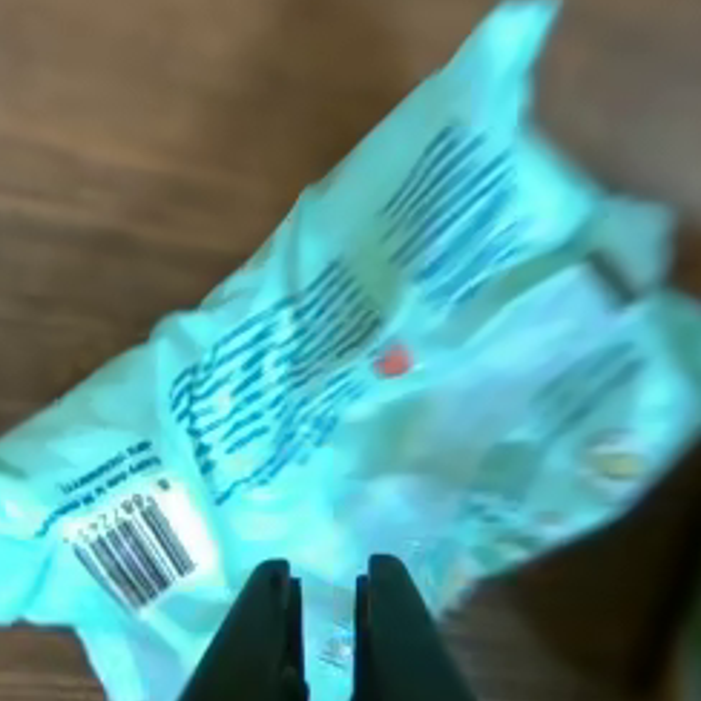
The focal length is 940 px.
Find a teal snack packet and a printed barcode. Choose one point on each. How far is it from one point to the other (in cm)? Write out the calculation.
Teal snack packet: pixel (363, 366), depth ≈ 13.4 cm
Printed barcode: pixel (139, 550), depth ≈ 13.9 cm
Offset in the image plane ≈ 4.3 cm
Depth offset = 13.9 − 13.4 = 0.5 cm
Straight-line distance = √(offset in the image plane² + depth offset²) = √(4.3² + 0.5²) = 4.3 cm
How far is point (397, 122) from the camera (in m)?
0.140
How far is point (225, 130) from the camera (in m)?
0.155
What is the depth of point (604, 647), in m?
0.200
